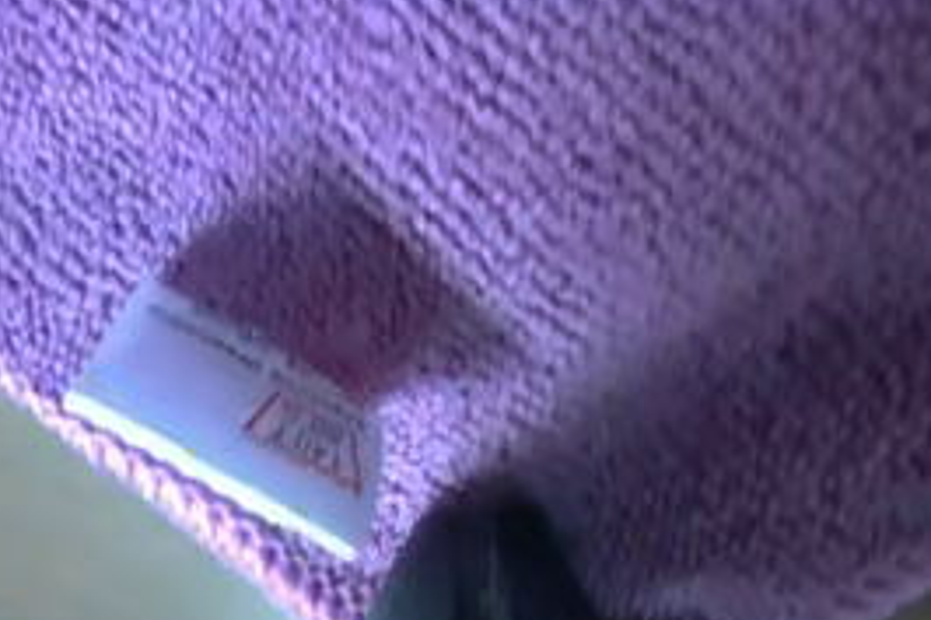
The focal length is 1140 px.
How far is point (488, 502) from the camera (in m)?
0.09
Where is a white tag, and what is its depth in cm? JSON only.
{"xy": [232, 404], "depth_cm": 8.9}
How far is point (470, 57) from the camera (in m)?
0.08
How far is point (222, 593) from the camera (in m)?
0.11
